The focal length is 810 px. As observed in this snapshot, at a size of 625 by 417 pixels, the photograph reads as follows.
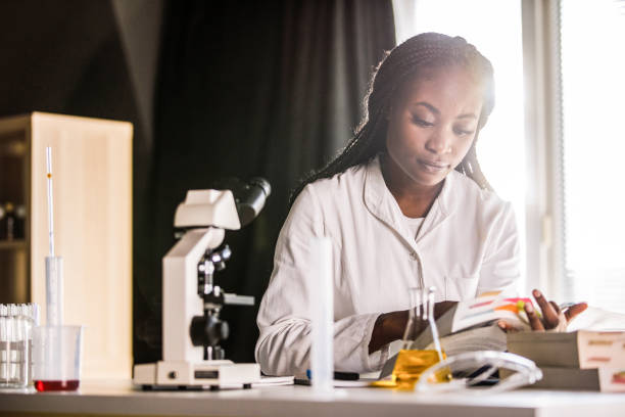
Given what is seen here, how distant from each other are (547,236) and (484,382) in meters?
0.75

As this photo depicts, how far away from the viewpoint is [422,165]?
2178mm

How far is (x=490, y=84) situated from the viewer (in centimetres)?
219

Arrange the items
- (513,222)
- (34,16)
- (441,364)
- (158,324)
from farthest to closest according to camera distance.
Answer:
(34,16)
(158,324)
(513,222)
(441,364)

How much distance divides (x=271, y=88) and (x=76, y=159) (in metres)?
1.07

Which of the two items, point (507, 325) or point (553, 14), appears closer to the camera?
point (507, 325)

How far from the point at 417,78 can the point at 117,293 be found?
1.47m

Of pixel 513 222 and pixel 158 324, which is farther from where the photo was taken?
pixel 158 324

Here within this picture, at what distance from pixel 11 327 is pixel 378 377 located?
87 cm

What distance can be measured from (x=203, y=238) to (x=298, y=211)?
28.5 inches

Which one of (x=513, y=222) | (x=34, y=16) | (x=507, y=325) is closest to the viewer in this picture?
(x=507, y=325)

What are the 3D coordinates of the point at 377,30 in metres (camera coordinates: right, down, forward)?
(0.18, -0.51, 2.30)

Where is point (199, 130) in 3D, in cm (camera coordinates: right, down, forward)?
(-37, -25, 264)

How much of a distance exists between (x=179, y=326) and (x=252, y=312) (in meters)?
0.81

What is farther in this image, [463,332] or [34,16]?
[34,16]

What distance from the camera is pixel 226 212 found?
1.66 meters

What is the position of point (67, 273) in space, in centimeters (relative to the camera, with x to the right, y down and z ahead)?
(-93, 25, 308)

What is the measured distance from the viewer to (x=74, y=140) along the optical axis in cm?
310

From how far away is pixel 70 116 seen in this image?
3.04 metres

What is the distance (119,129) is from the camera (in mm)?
2812

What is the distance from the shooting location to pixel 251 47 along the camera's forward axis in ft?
8.45

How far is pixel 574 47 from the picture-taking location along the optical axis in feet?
7.40

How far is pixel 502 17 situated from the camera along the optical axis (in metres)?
2.24
